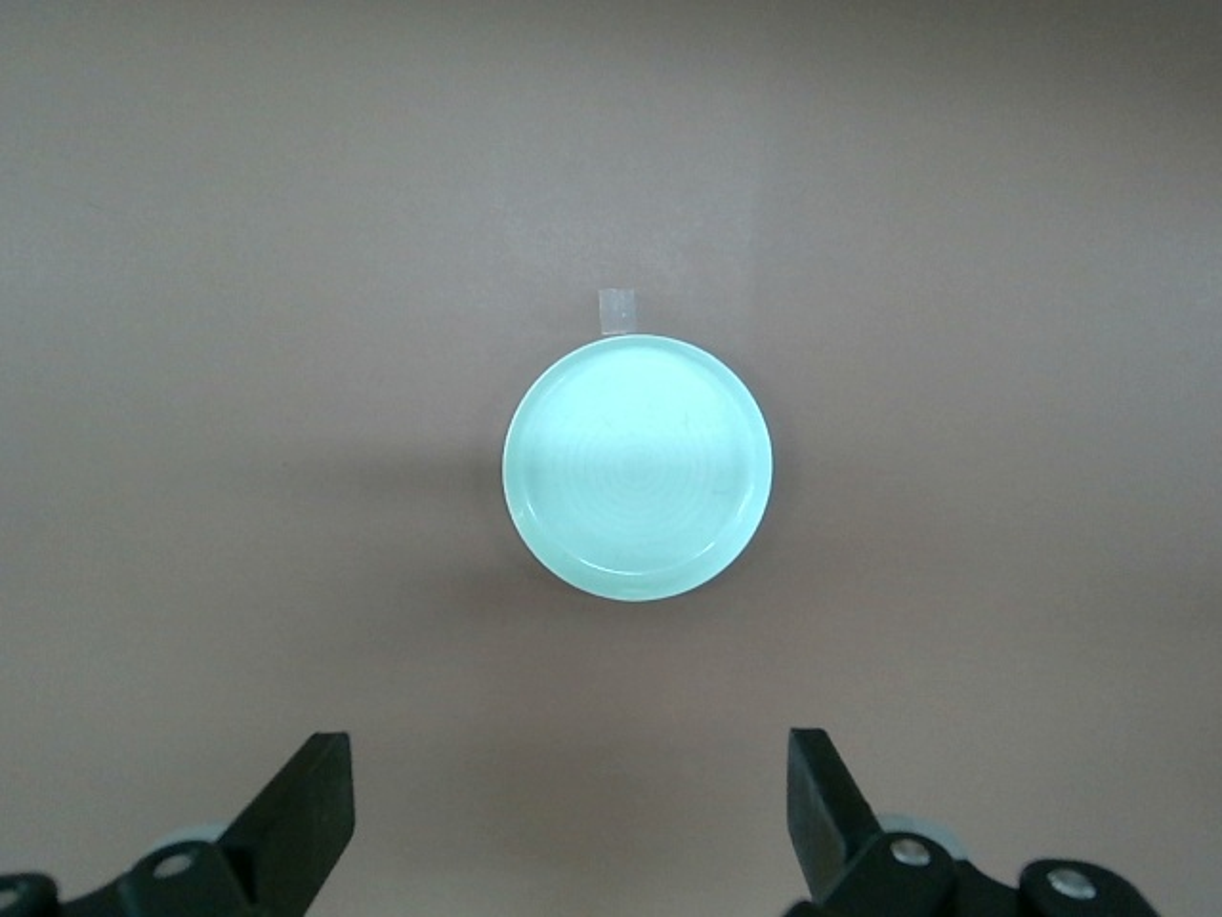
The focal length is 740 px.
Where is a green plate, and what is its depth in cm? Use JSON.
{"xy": [638, 447], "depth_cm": 51.7}
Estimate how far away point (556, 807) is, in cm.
56.1
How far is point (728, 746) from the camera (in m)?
0.560
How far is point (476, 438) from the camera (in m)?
0.511
